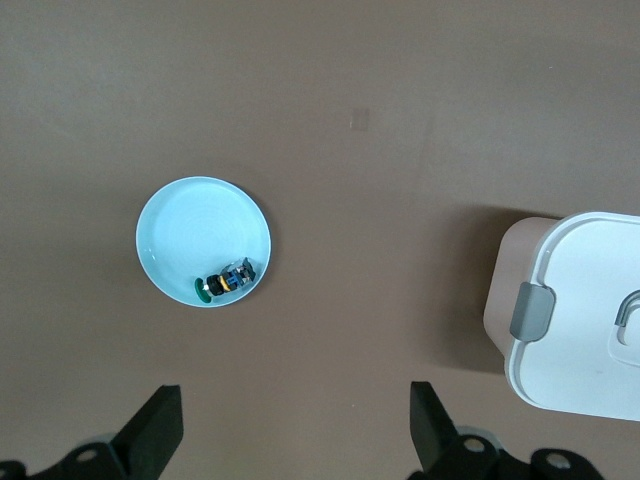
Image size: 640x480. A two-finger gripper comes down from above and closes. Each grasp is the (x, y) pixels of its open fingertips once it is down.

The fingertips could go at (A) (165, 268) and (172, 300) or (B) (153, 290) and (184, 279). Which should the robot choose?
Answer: B

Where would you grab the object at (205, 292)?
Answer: [[220, 261], [250, 298]]

